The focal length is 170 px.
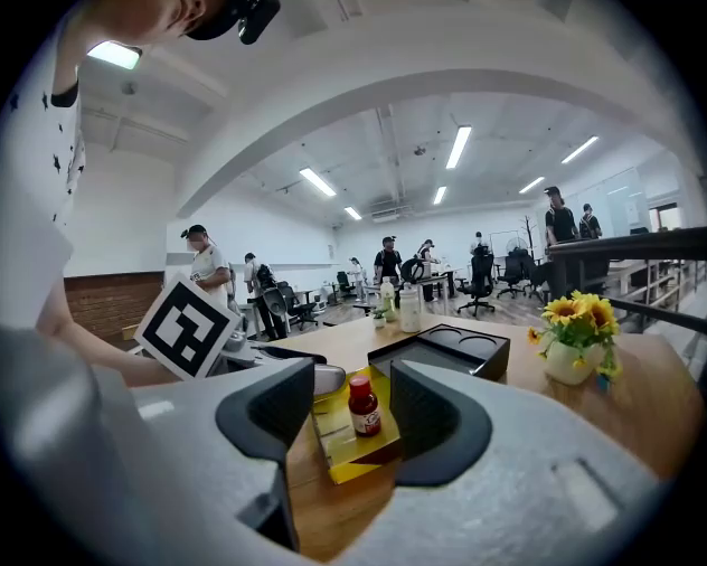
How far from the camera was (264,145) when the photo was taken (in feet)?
3.455

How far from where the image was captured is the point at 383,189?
4666 mm

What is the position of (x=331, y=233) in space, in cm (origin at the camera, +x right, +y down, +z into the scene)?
(-82.6, -188.3, 620.8)

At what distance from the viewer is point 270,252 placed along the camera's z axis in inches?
140.81

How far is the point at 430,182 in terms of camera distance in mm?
4556

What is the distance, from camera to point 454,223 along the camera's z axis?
196.88 inches

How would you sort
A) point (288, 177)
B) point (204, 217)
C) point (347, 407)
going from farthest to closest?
1. point (288, 177)
2. point (204, 217)
3. point (347, 407)

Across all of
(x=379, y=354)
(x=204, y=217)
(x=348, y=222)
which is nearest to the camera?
(x=379, y=354)

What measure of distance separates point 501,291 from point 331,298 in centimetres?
470.3

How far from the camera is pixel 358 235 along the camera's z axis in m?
6.037

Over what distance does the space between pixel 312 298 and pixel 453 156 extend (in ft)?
15.641

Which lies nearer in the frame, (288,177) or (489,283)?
(489,283)

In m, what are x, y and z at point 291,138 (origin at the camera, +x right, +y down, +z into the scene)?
(-0.494, -1.149, 1.049)

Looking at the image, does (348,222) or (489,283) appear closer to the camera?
(489,283)

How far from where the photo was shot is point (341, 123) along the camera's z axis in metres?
2.149

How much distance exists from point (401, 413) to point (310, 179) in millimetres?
3425

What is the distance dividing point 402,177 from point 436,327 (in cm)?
486.6

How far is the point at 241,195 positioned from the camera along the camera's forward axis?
2.877m

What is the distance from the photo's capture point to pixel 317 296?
491.6cm

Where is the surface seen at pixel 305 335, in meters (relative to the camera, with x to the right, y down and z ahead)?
(-0.229, 0.252, 0.782)

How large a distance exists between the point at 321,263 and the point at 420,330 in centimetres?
513.4

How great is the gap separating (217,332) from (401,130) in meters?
3.891

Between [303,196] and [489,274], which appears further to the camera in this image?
[303,196]
